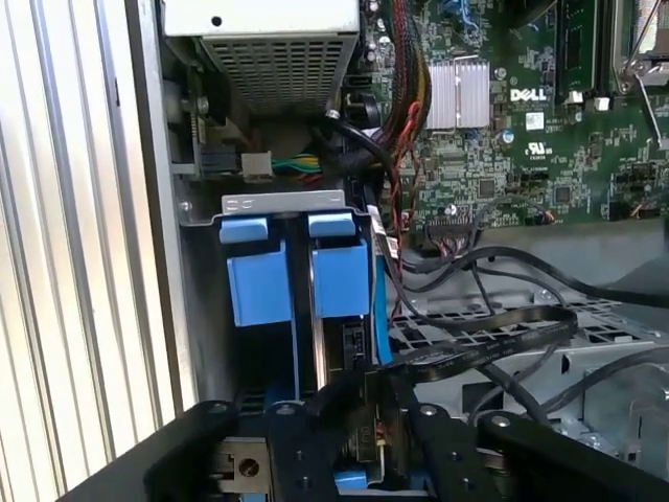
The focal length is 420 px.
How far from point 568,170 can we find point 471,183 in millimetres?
74

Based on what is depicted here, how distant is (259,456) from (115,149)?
0.859 ft

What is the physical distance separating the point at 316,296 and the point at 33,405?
272mm

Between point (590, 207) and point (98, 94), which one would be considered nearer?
point (98, 94)

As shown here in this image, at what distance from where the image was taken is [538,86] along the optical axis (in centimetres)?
28.8

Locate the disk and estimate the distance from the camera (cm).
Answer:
(342,282), 15.5 cm

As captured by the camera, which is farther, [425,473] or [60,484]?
[60,484]

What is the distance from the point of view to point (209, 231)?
0.156 metres

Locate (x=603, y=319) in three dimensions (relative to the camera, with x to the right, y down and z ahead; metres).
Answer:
(0.177, 0.041, 0.270)

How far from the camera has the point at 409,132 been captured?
0.223 m

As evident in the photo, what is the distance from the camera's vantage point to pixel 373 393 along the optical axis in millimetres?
144

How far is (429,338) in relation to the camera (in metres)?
0.261

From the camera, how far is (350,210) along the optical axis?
15.1 cm

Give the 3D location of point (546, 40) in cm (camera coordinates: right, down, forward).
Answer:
(14.7, -15.0, 28.3)

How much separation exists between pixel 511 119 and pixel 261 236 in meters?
0.226

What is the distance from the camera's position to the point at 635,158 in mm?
305

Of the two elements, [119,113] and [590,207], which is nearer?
[119,113]

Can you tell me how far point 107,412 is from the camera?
0.306 meters
